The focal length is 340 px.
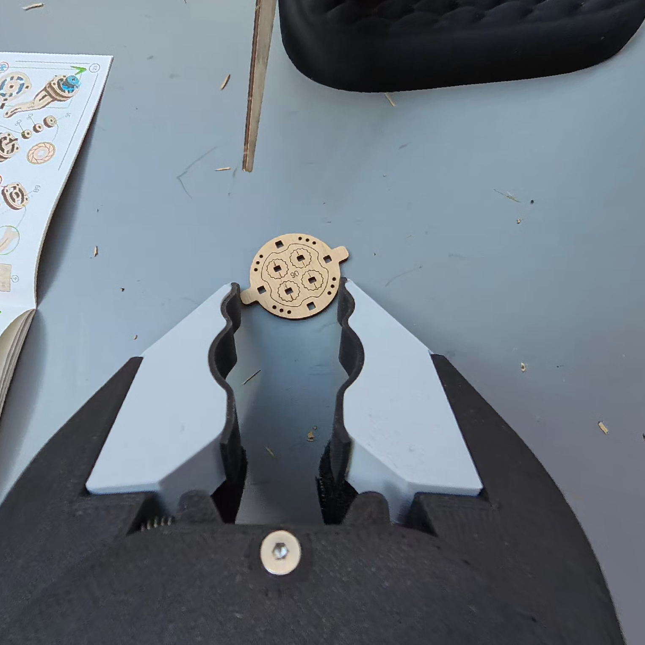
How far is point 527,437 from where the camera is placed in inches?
5.69

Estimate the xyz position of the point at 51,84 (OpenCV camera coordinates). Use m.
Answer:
(-0.156, -0.136, 0.178)

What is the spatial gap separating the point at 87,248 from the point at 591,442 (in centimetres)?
23.6

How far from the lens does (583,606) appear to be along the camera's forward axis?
0.172ft

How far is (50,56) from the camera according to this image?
18.2cm

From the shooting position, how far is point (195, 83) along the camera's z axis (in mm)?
180

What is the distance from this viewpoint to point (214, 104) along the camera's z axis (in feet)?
0.581

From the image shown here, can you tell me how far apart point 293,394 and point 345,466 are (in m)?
0.073

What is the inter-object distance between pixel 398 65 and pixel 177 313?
0.532ft

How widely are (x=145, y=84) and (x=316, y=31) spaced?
0.320 feet

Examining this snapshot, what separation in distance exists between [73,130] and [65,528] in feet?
0.658

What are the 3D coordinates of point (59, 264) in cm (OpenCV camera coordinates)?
(-13.0, -2.8, 15.5)

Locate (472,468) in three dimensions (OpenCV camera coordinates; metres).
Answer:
(0.028, 0.028, 0.069)

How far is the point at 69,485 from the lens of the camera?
0.059 m

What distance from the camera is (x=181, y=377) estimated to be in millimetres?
83

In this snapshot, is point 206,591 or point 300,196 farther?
point 300,196

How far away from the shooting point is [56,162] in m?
0.161

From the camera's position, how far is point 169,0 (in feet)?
0.633

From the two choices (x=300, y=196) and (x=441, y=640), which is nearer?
(x=441, y=640)

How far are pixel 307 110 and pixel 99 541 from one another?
0.195 meters
